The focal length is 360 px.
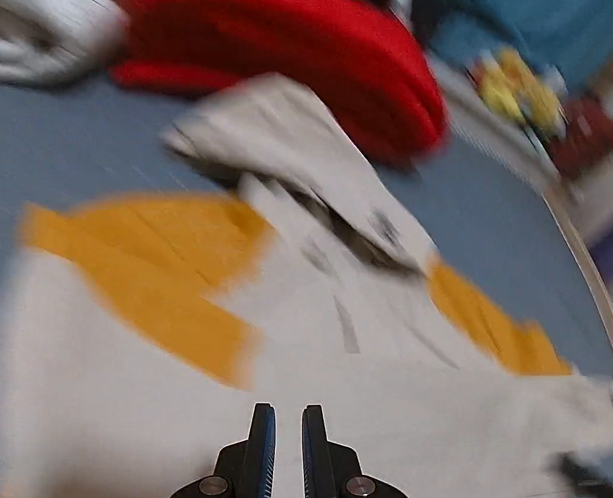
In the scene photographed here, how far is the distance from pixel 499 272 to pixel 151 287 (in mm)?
622

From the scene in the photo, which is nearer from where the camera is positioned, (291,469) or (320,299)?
(291,469)

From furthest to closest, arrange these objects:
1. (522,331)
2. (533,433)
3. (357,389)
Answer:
(522,331) → (533,433) → (357,389)

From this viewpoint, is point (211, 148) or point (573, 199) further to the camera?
point (573, 199)

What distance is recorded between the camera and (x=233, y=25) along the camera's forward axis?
0.440 meters

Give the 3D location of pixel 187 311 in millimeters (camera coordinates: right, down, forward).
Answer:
(-98, 49, 287)

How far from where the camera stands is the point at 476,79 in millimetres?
1198

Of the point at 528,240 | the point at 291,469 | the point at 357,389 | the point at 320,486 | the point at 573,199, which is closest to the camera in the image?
the point at 320,486

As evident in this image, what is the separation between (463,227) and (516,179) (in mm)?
703

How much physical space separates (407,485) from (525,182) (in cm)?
129.9

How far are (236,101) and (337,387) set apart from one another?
379 millimetres

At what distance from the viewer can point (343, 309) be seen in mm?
379

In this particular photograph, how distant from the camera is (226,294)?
0.322 metres

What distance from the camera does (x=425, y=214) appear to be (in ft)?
2.084

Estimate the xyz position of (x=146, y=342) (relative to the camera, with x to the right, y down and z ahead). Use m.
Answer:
(-0.124, 0.070, 0.256)

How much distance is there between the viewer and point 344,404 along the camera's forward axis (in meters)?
0.306

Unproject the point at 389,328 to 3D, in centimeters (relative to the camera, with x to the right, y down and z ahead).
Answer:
(9.4, 8.8, 39.7)

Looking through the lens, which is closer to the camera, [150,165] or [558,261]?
[150,165]

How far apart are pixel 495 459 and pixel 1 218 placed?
0.631 meters

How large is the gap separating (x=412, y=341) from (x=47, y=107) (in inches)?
24.08

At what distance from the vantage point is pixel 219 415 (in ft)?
0.803

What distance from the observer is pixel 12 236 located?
0.920ft

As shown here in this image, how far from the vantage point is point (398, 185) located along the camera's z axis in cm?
65.7
